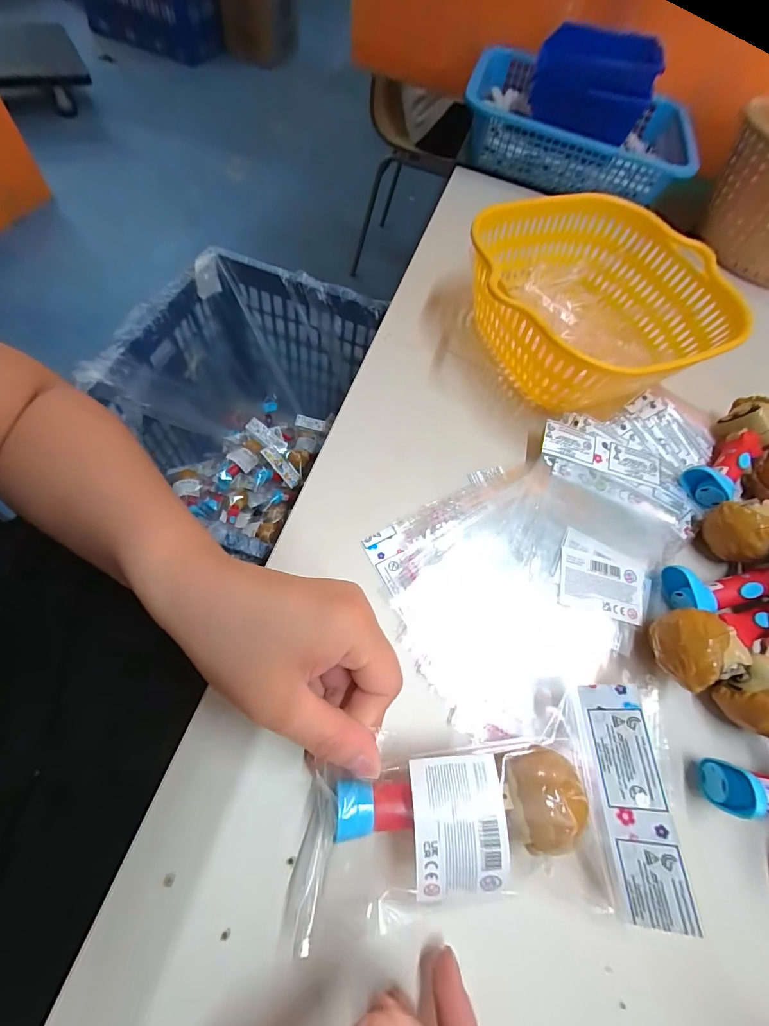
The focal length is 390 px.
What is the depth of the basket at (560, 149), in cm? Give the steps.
Edges: (464, 98), (697, 173)
Real size ≈ 35.2 cm
Apparent size = sqrt((697 - 464)^2 + (173 - 98)^2) = 245 px
Depth = focal length * real size / apparent size = 390 * 35.2 / 245 = 56.0 cm
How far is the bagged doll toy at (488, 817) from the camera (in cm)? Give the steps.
Edges: (284, 906), (692, 887)
Real size ≈ 19.9 cm
Apparent size = sqrt((692 - 284)^2 + (906 - 887)^2) = 408 px
Depth = focal length * real size / apparent size = 390 * 19.9 / 408 = 19.0 cm
